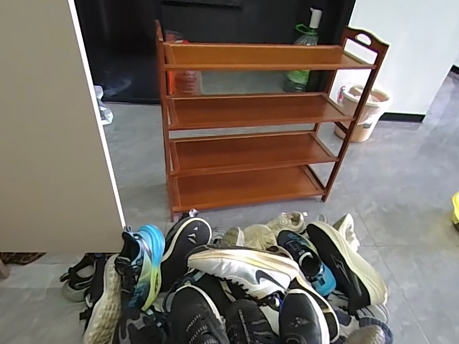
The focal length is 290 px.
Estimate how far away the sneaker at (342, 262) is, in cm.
84.0
